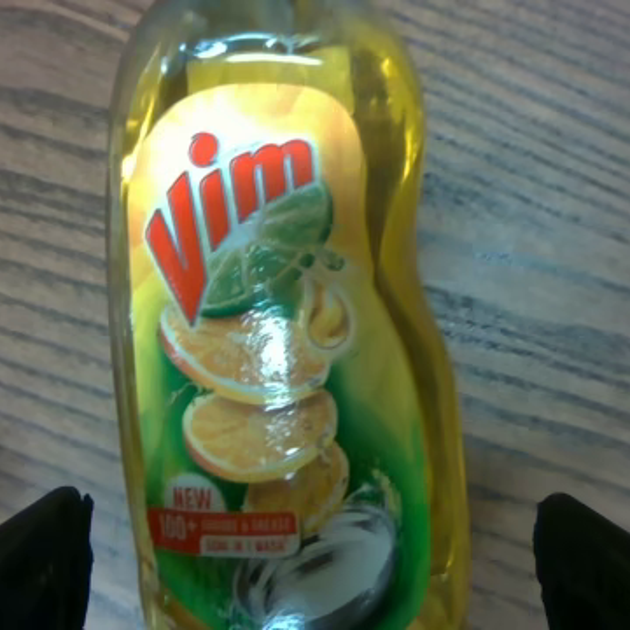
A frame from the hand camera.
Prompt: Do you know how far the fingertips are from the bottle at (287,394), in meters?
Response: 0.024 m

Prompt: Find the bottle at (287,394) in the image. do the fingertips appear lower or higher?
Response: lower

